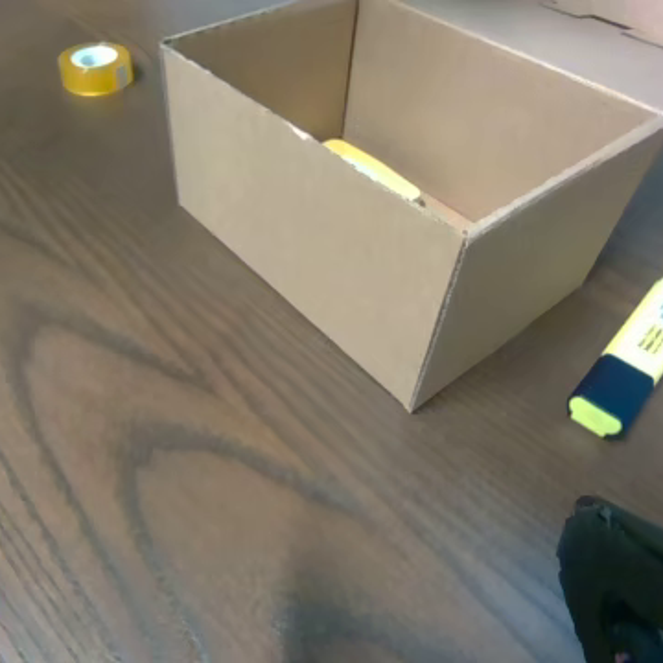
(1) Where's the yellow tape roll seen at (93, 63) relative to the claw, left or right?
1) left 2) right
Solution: 1
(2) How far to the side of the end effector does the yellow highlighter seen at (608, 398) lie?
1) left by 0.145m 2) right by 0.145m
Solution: 2
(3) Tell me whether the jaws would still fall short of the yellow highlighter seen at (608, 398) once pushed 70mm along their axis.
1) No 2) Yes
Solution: 2
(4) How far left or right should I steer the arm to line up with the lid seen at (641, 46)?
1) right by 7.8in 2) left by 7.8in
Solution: 1
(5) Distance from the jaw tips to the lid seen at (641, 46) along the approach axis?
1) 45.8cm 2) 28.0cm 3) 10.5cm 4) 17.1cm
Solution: 2
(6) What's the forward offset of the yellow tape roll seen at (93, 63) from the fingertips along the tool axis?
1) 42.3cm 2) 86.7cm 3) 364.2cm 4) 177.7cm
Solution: 1
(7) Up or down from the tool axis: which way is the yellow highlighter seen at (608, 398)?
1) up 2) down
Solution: 2
